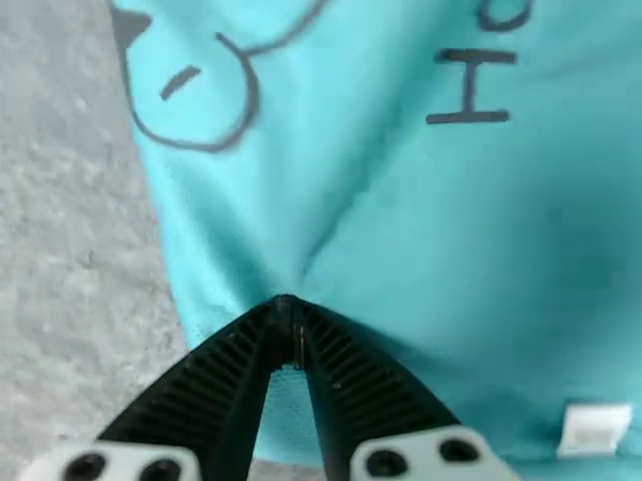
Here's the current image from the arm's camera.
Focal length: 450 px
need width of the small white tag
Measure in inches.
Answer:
0.7 in
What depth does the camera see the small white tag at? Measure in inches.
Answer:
4.8 in
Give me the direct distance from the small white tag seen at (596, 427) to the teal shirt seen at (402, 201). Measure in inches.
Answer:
3.1 in
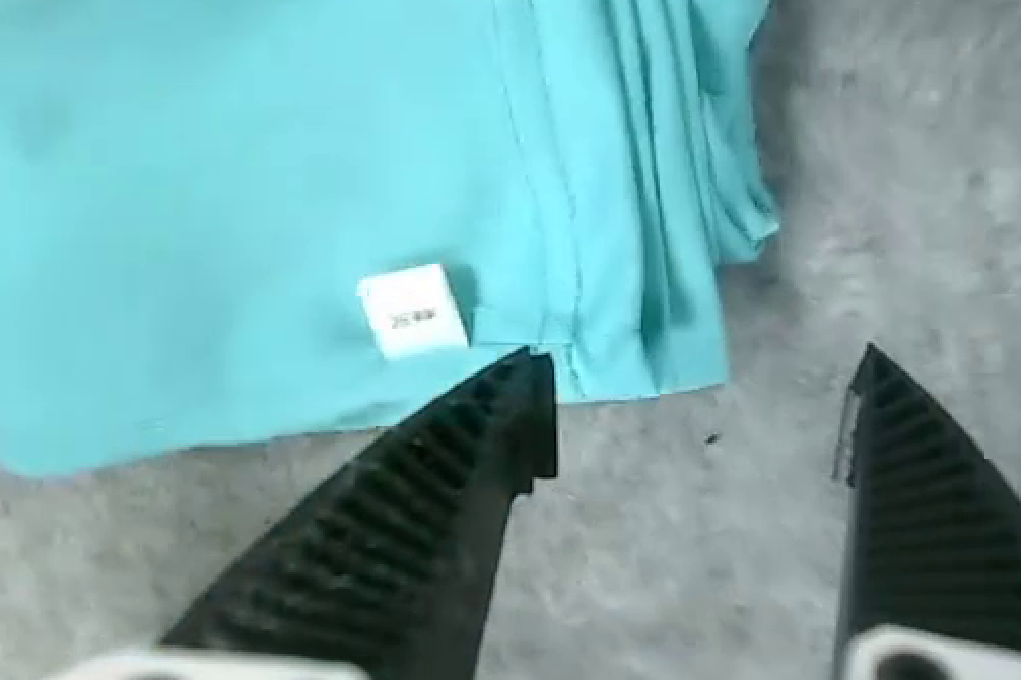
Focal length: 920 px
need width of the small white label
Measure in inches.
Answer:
0.7 in
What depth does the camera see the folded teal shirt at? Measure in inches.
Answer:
6.7 in
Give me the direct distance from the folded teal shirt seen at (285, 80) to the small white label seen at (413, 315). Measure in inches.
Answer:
1.9 in
